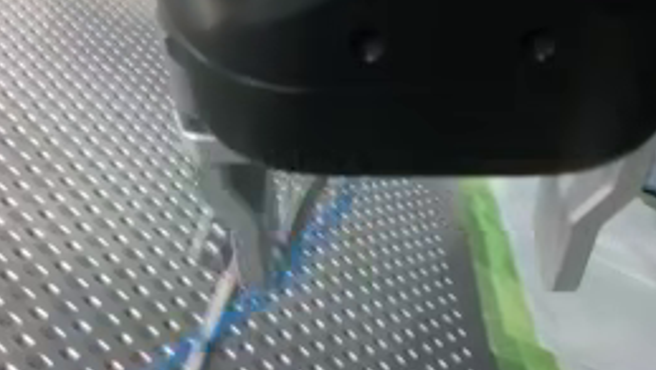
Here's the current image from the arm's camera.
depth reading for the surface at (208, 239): 47.2 cm
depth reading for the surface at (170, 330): 38.8 cm
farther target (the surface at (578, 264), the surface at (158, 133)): The surface at (158, 133)
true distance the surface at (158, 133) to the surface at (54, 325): 23.1 cm
